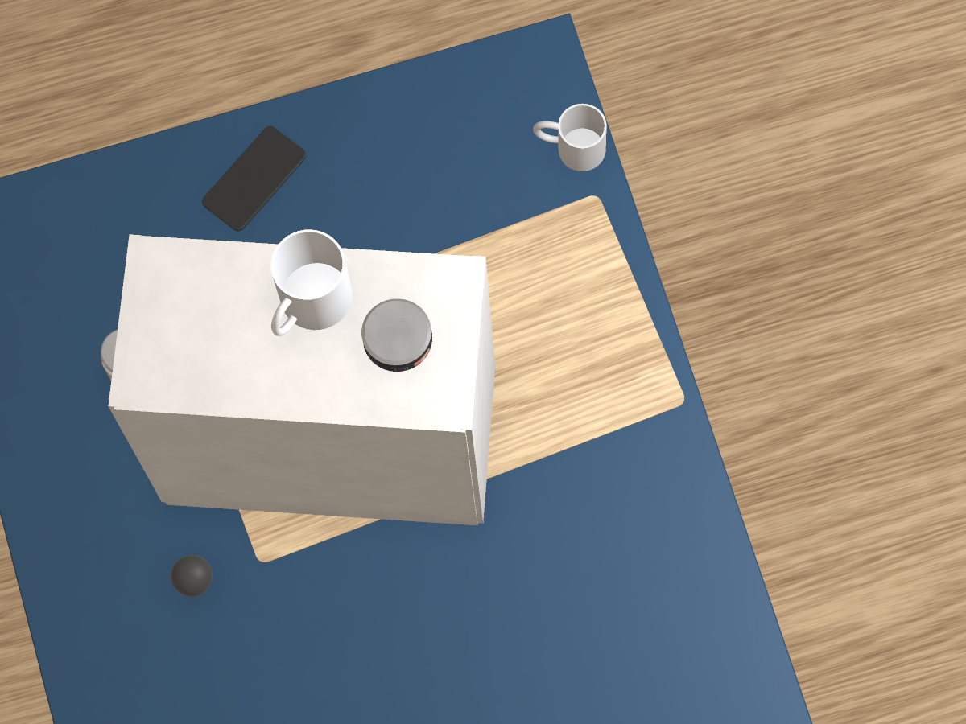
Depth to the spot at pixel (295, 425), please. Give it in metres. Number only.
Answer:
3.35
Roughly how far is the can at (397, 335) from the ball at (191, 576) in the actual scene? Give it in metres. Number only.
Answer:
0.57
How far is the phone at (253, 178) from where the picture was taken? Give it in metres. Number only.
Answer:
3.92
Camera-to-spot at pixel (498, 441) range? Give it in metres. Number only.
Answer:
3.80
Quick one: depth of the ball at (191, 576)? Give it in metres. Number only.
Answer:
3.70
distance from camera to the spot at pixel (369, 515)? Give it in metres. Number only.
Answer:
3.75
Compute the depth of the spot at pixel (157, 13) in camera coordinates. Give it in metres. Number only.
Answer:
4.72
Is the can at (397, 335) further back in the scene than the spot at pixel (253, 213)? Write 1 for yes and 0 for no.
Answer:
0
